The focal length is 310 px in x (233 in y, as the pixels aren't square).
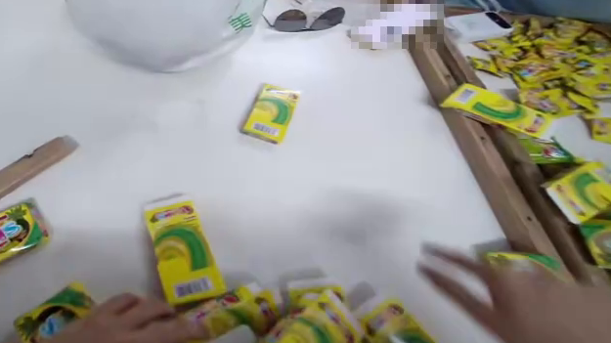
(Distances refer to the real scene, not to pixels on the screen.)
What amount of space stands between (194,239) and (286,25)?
46.8 cm

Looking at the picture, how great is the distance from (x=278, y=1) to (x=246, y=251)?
571 millimetres

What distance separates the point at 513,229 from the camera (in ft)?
1.775

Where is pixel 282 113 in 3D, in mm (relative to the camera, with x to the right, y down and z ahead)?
(-26, -104, 445)

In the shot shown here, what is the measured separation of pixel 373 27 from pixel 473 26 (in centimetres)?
19.2

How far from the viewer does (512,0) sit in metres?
0.787

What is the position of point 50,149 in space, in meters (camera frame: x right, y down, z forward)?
(-0.282, -0.019, 0.285)

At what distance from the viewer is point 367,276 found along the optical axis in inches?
17.51

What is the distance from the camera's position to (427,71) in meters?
0.620

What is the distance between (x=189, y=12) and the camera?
265 mm

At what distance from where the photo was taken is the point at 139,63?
1.172ft

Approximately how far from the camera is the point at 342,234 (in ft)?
1.463

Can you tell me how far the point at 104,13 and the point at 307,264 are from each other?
45.4cm

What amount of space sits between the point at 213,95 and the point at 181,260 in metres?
0.277

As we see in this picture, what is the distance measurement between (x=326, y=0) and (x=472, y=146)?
15.12 inches

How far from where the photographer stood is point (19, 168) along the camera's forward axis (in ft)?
0.865

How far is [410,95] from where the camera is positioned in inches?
22.43

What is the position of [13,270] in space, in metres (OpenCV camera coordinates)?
(-0.270, 0.137, 0.255)
